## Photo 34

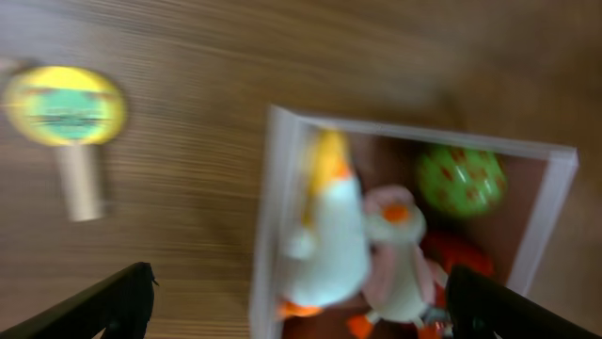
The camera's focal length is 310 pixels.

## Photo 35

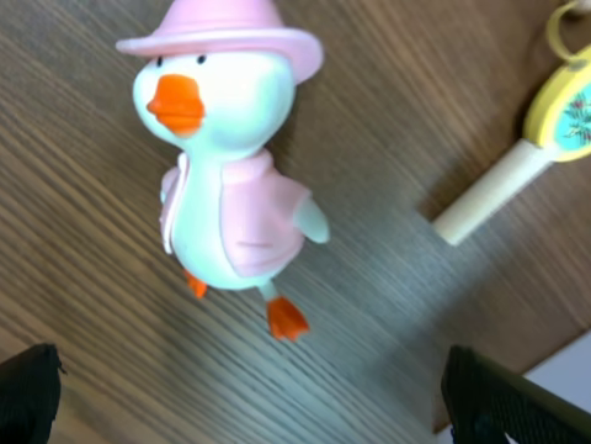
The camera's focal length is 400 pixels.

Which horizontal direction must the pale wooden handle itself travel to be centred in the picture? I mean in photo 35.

Left

